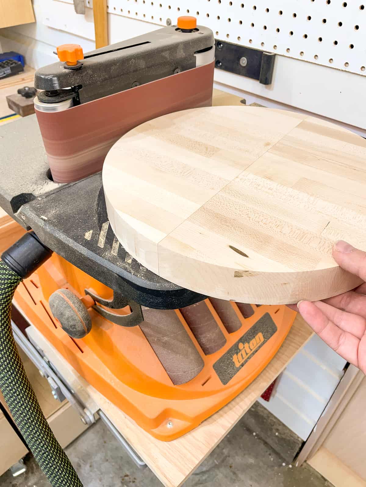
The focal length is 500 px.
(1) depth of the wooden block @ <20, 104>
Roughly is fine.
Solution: Approximately 1.13 metres.
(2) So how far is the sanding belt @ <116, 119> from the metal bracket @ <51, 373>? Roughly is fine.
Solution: About 0.46 metres.
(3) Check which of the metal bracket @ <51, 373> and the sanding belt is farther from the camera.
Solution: That would be the metal bracket.
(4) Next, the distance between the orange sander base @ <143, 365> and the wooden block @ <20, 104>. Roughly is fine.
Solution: The distance is about 0.73 metres.
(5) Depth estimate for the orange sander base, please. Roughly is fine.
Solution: 0.68 metres.
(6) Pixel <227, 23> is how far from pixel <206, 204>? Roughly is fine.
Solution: Just about 0.53 metres.
